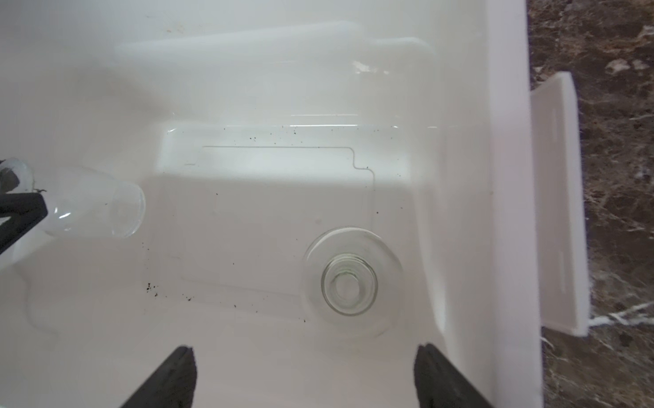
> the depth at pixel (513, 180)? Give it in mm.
108 millimetres.
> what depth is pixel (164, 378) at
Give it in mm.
76 millimetres.
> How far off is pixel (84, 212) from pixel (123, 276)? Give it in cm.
13.1 centimetres.
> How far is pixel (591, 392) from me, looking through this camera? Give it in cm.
23.7 centimetres.
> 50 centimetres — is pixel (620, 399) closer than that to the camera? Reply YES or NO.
YES.
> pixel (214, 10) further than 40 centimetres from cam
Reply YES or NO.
NO.
